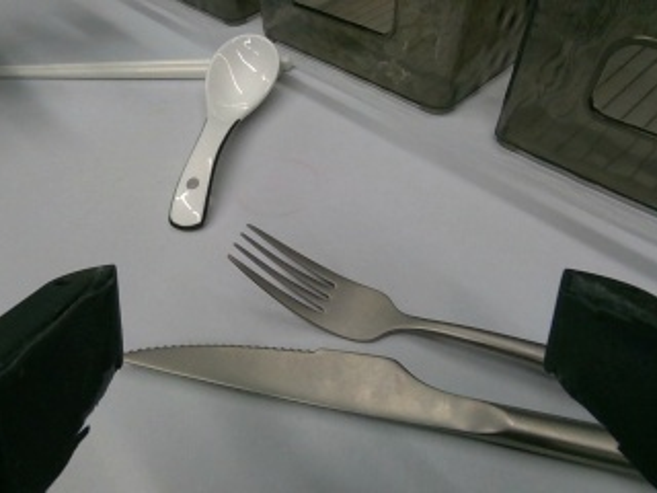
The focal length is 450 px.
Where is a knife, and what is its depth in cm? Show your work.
Location: (358, 385)
Endpoints: (378, 417), (390, 361)
Apparent size = sqrt((390 - 378)**2 + (417 - 361)**2) = 57 px
Real size ~ 1.8 cm
Depth = focal length * real size / apparent size = 450 * 1.8 / 57 = 14.2 cm
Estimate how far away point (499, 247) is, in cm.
17.2
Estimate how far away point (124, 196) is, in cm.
21.9
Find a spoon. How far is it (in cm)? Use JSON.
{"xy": [243, 66], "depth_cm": 25.4}
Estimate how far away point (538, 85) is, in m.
0.184
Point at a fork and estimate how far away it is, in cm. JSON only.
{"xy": [339, 305], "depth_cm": 16.4}
